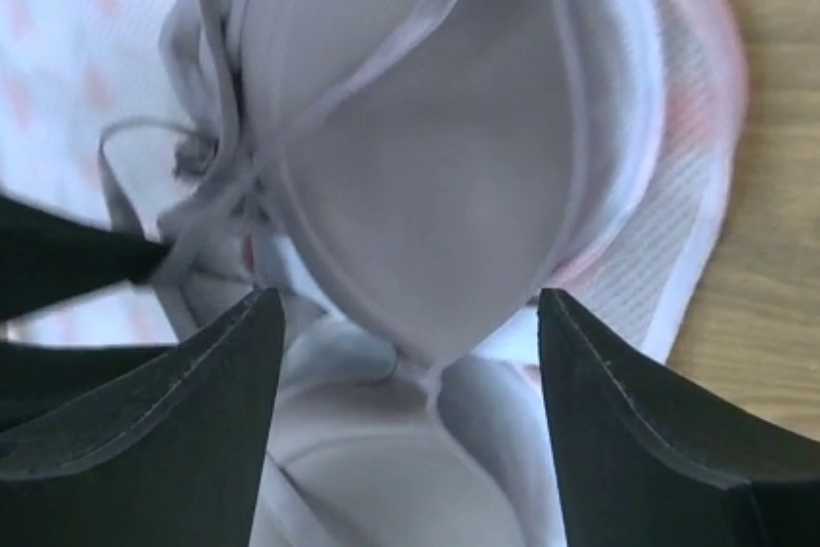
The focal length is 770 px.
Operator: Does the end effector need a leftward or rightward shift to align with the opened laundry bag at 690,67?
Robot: Looks like right.
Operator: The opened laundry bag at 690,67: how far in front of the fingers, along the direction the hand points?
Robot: The opened laundry bag at 690,67 is 7.4 centimeters ahead.
